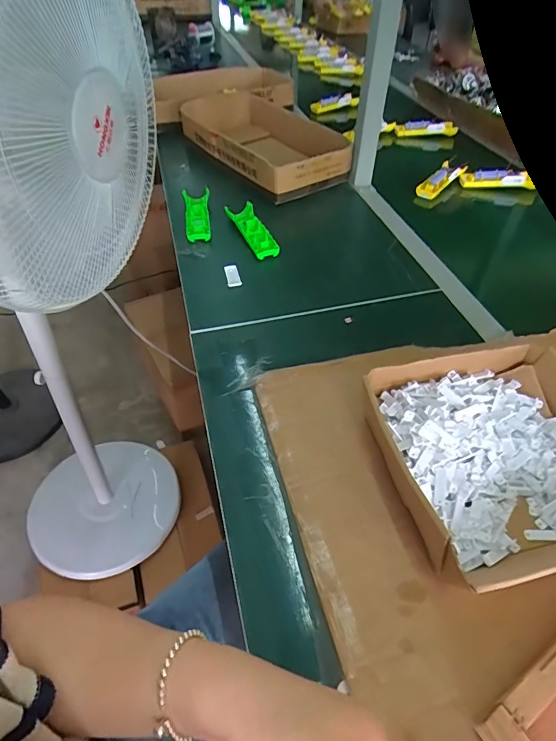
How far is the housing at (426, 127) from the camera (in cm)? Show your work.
Edge pixels: (393, 130), (458, 128)
Physical size ≈ 17.7 cm
Apparent size = √((458 − 393)² + (130 − 128)²) = 65 px
Focal length ≈ 430 px
Distance from the camera = focal length × physical size ÷ apparent size = 430 × 17.7 ÷ 65 = 117.1 cm
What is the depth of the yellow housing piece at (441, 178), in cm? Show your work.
Edge pixels: (425, 200), (464, 164)
Physical size ≈ 11.8 cm
Apparent size = √((464 − 425)² + (200 − 164)²) = 53 px
Distance from the camera = focal length × physical size ÷ apparent size = 430 × 11.8 ÷ 53 = 95.7 cm
